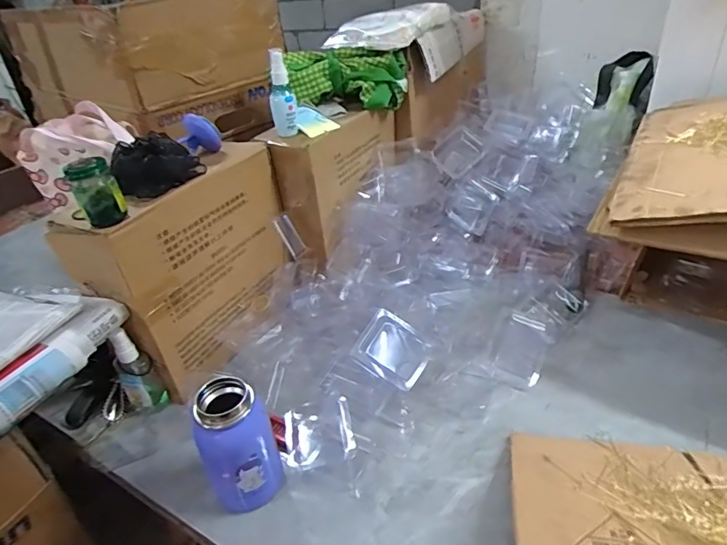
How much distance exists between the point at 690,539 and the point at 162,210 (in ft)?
1.98

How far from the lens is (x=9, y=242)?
1.29 meters

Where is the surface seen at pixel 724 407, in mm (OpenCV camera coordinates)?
(442, 166, 587)

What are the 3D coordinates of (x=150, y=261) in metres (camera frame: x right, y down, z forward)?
(-0.258, -0.013, 0.581)

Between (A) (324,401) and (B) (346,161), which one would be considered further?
(B) (346,161)

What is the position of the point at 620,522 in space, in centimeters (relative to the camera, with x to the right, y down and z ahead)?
(21.7, 21.2, 40.6)

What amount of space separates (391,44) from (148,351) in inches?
23.43

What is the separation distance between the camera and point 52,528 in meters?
0.61

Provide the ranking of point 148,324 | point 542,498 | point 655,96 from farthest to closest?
point 655,96 → point 148,324 → point 542,498

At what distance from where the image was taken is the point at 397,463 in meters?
0.56

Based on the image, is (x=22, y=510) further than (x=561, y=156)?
No

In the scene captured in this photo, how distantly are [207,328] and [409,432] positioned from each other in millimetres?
315

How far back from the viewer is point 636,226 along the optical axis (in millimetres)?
579

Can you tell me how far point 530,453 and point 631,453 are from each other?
0.11 metres

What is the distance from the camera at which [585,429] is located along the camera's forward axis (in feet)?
1.88

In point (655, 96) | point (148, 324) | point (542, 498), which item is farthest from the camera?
point (655, 96)

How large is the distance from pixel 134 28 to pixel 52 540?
28.47 inches

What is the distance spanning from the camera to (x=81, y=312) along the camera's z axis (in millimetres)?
558

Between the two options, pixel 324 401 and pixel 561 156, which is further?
pixel 561 156

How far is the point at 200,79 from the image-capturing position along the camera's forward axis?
81.7 centimetres

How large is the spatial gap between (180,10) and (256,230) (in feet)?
1.26

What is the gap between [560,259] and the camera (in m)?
0.84

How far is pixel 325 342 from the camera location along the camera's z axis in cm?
73.6
